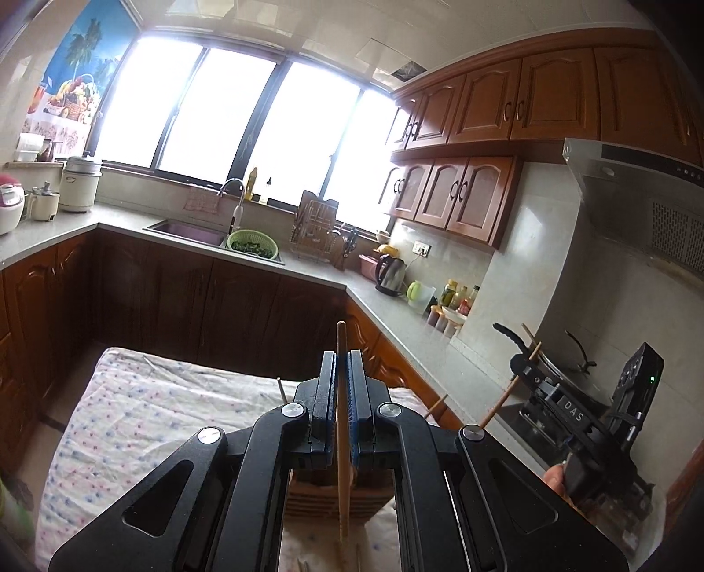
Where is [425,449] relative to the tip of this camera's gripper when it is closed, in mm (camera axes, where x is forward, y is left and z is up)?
(-72, -22, -6)

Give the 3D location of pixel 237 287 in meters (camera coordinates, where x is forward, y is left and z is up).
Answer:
(1.307, 0.509, 0.004)

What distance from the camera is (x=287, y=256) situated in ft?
5.328

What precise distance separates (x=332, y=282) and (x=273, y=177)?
0.995 metres

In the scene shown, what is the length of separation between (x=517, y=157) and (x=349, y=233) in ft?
3.756

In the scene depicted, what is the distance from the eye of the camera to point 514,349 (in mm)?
818

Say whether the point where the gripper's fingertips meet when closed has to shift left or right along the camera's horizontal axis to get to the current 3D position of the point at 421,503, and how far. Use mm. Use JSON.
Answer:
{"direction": "right", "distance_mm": 17}

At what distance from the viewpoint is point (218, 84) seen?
4.814 feet

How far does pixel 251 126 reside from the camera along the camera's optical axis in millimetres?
1671

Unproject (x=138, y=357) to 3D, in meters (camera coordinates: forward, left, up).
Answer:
(0.440, 0.417, -0.143)

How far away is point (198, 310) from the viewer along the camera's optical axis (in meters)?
1.282

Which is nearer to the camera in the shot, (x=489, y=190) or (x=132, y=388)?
(x=132, y=388)

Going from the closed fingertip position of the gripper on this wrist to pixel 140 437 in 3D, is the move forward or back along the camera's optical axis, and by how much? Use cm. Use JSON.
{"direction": "forward", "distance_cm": 15.8}

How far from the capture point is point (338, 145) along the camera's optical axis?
191.1 cm

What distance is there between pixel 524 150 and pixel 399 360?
974 millimetres

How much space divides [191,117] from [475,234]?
2.034 metres

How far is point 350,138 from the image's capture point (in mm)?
1937

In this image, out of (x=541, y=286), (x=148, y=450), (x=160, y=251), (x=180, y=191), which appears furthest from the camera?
(x=180, y=191)

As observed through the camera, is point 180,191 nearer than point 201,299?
No

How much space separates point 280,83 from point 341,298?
1683 millimetres

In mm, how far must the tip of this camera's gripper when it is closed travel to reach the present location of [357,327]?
1157

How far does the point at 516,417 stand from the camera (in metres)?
0.610

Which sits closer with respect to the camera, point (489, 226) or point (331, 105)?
point (489, 226)

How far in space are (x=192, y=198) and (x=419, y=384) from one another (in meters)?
1.698

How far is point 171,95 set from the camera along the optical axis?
136.5cm

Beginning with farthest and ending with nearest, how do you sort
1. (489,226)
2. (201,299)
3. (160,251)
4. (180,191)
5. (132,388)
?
(180,191)
(201,299)
(160,251)
(489,226)
(132,388)

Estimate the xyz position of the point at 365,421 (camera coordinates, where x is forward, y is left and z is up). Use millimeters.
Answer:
(74, -8, -39)
